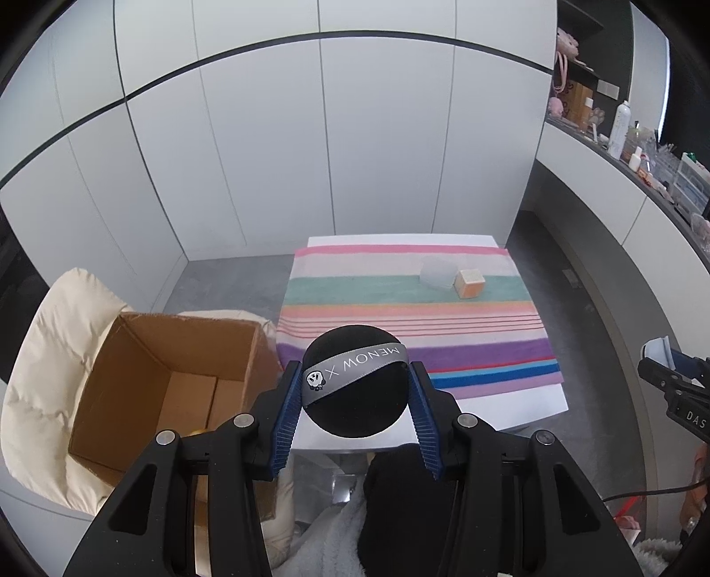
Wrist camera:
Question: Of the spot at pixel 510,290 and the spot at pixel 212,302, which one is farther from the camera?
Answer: The spot at pixel 212,302

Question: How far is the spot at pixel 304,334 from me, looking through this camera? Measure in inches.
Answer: 21.3 inches

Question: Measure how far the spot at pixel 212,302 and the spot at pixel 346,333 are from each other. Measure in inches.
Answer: 50.2 inches

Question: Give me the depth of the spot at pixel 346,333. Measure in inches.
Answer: 5.1 inches

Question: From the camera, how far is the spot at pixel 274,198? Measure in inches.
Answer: 44.7 inches

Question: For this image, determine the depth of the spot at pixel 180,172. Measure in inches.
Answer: 39.0 inches

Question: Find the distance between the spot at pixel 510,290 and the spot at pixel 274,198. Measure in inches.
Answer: 40.0 inches

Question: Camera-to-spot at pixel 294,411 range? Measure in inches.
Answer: 4.1 inches

